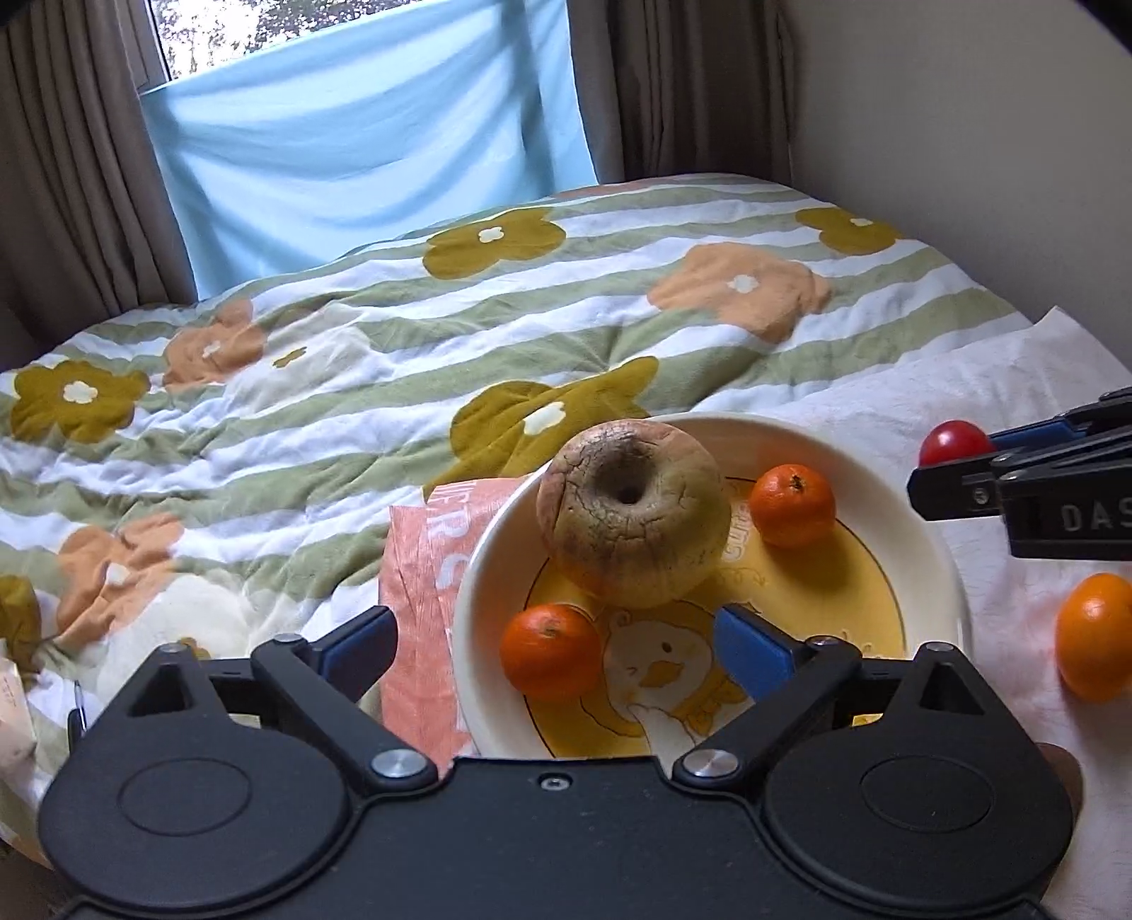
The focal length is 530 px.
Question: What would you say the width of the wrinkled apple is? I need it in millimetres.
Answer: 68 mm

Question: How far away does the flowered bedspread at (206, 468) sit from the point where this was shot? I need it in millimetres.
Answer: 649 mm

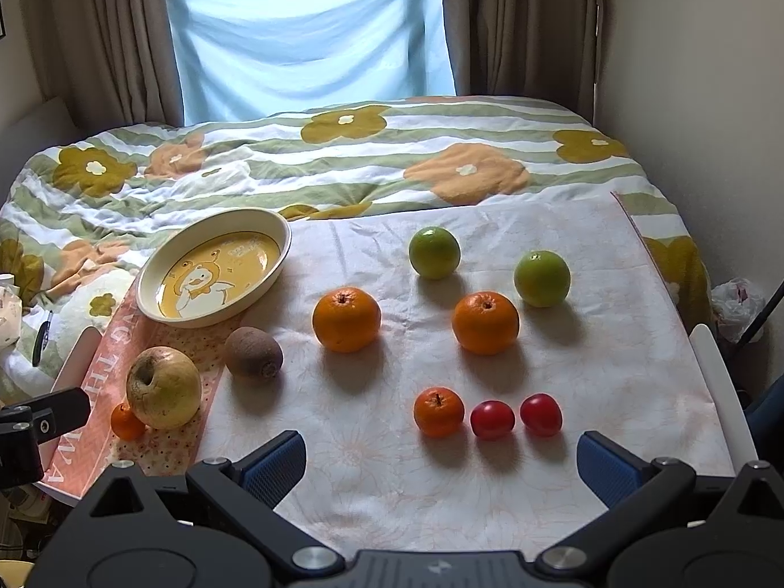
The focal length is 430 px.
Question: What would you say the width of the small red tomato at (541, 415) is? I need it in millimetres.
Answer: 29 mm

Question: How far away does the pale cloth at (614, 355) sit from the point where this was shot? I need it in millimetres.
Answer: 369 mm

